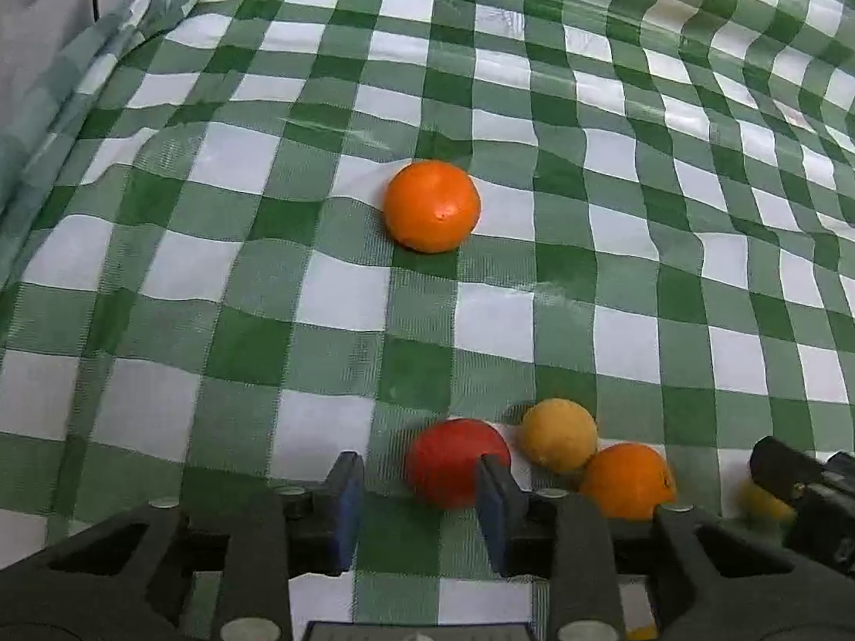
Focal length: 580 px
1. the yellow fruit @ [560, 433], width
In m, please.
0.029 metres.
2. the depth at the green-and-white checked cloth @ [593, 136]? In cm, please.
30.0 centimetres.
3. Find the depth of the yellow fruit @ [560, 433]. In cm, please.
19.3 centimetres.
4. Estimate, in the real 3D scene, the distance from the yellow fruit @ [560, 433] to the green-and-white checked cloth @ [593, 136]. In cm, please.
18.5 centimetres.
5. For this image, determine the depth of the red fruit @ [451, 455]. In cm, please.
17.5 centimetres.
